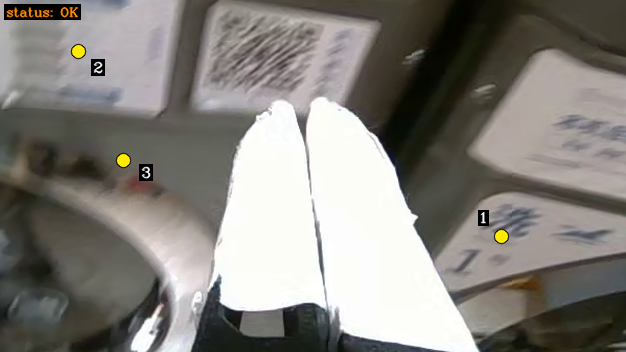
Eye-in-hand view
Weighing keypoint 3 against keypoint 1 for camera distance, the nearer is keypoint 3.
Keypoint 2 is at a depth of 39.9 cm.
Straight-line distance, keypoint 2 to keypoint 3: 10.9 cm.
